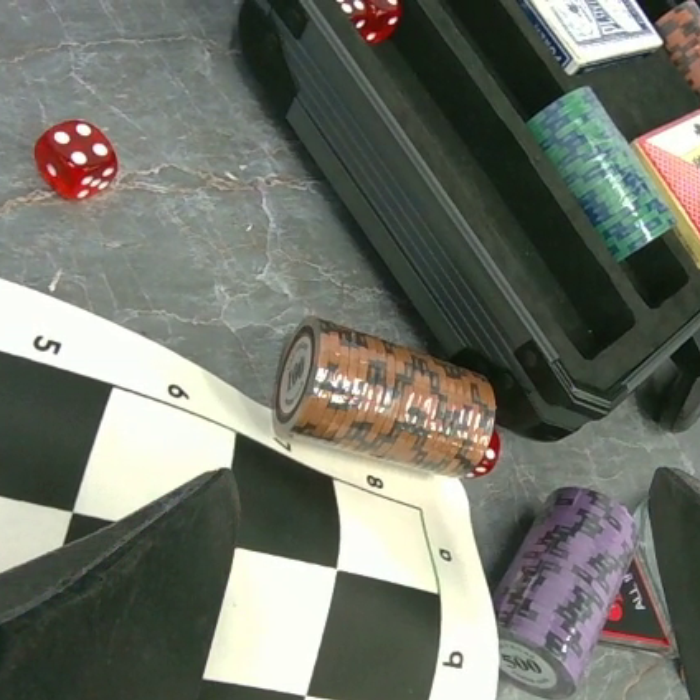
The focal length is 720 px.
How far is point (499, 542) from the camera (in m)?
0.281
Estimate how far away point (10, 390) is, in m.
0.193
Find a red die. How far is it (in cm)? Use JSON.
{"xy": [73, 152], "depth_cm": 21.4}
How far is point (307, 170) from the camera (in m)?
0.286
